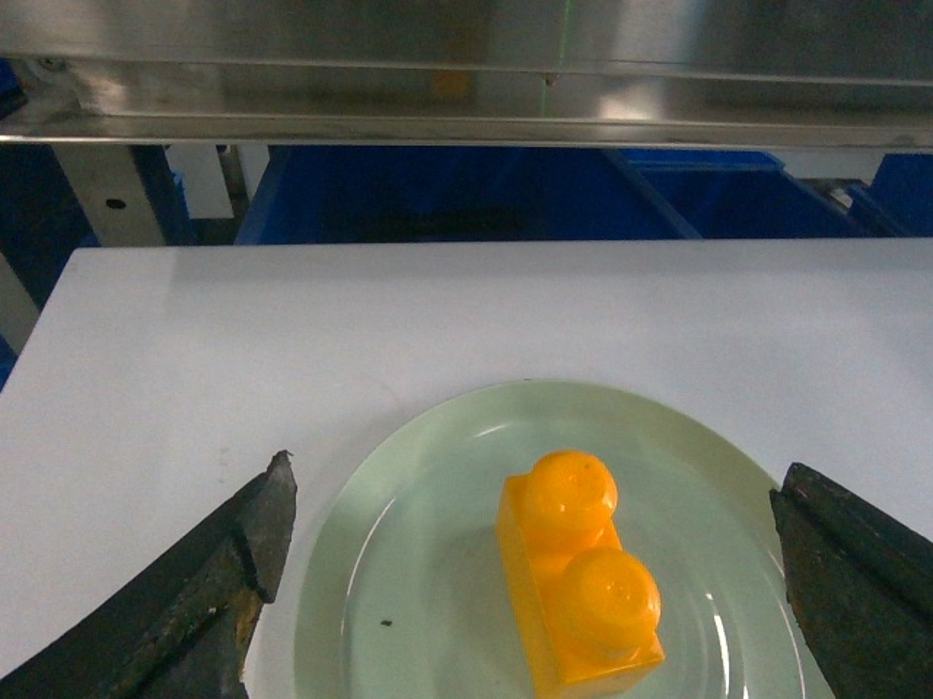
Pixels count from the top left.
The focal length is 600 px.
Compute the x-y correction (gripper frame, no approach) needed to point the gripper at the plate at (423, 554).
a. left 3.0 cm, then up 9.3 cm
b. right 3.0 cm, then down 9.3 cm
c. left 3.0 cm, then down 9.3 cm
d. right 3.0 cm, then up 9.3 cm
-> c. left 3.0 cm, then down 9.3 cm
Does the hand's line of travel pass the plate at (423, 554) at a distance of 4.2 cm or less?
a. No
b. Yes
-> a. No
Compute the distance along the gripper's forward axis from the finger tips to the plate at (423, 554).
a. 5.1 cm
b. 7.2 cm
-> b. 7.2 cm
